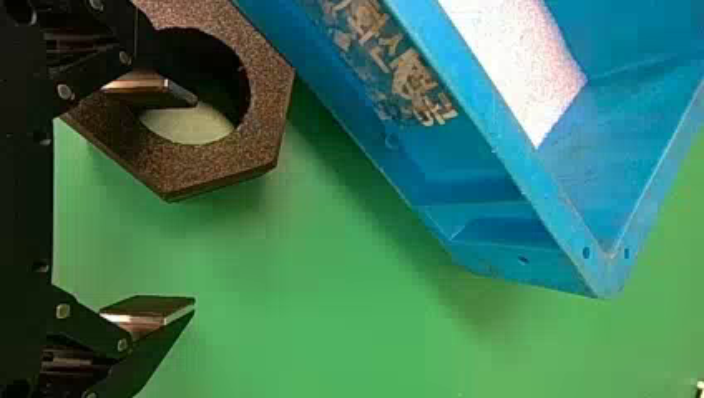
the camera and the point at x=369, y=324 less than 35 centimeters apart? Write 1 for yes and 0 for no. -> 1
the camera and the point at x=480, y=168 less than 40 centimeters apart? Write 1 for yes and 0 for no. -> 1
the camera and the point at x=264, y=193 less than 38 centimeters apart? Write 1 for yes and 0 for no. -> 1
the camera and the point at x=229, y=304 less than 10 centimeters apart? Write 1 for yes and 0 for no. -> 0
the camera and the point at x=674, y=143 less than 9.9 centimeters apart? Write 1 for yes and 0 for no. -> 0
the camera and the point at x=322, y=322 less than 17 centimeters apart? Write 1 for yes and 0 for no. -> 0
